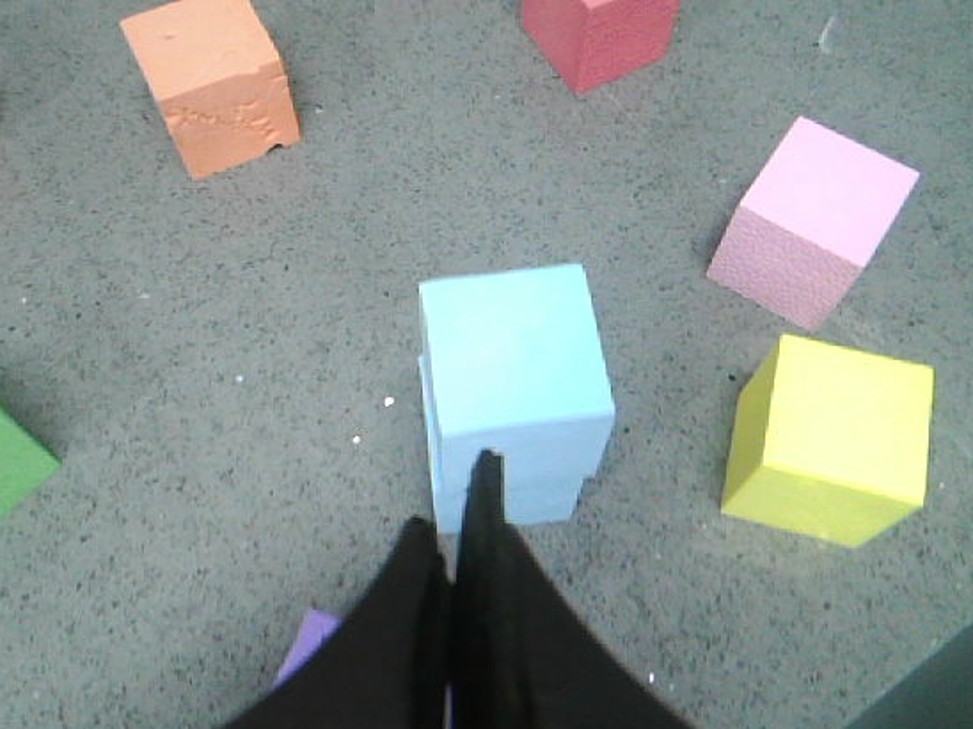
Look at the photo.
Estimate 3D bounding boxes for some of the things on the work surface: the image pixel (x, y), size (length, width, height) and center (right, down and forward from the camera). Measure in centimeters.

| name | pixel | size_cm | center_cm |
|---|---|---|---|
| yellow cube | [830, 442] | [6.4, 6.2, 6.2] | [13.7, 3.5, 37.0] |
| pink cube | [821, 208] | [6.4, 5.9, 6.1] | [15.1, -6.2, 42.1] |

